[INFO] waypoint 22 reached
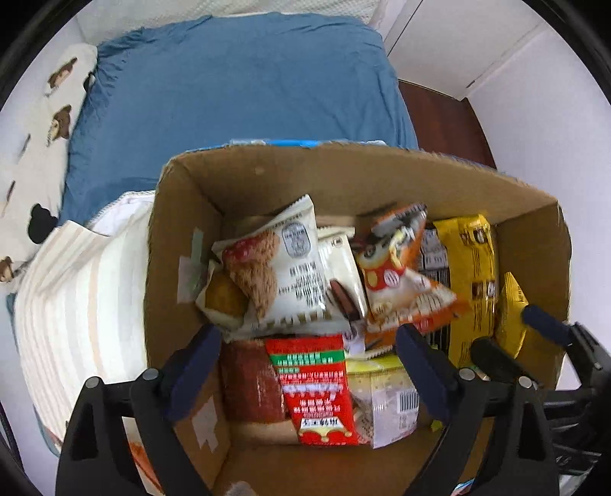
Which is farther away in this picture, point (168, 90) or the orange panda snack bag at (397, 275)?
point (168, 90)
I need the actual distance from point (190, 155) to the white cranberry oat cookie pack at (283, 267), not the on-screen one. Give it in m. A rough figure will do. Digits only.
0.09
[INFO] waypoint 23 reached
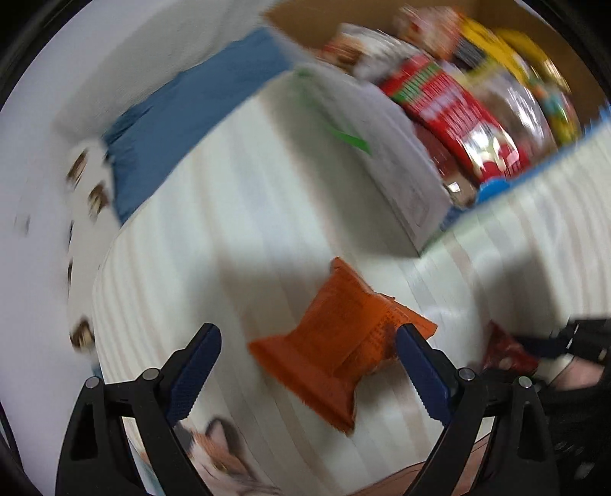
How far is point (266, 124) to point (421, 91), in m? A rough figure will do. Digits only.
0.14
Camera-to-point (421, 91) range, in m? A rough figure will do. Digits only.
0.13
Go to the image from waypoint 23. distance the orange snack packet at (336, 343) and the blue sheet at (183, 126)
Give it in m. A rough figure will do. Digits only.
0.93
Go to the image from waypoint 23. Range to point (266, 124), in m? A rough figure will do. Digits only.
0.19
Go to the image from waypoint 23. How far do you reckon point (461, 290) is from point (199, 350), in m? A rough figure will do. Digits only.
0.16
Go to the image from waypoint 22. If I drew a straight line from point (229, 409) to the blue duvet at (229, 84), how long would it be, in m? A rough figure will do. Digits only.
0.79
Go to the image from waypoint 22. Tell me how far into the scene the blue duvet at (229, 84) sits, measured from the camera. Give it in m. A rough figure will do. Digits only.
0.54
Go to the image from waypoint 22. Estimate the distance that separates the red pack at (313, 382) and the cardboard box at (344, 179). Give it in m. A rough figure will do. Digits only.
0.15
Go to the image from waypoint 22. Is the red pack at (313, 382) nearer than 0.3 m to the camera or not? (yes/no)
yes
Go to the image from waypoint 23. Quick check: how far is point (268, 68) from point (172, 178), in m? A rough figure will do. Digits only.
0.82
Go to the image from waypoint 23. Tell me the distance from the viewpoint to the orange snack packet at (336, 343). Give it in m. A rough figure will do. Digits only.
0.13
